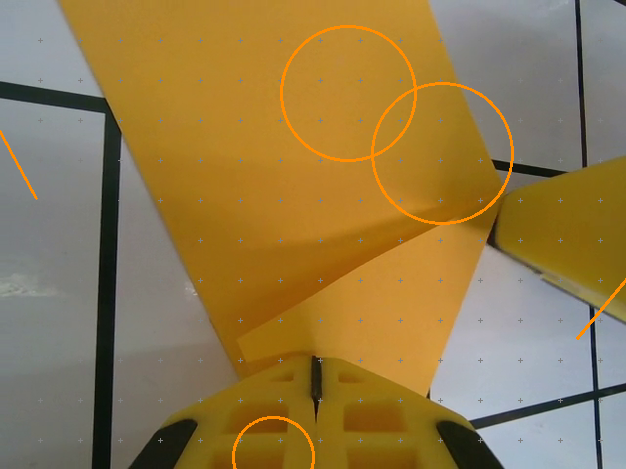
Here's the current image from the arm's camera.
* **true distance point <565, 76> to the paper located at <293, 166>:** 15.0 centimetres
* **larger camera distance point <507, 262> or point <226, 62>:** point <507, 262>
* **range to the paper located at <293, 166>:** 11.8 centimetres
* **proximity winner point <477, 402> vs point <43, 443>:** point <43, 443>
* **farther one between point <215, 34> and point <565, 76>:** point <565, 76>
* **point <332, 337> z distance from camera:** 11.5 centimetres
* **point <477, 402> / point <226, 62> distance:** 14.6 centimetres
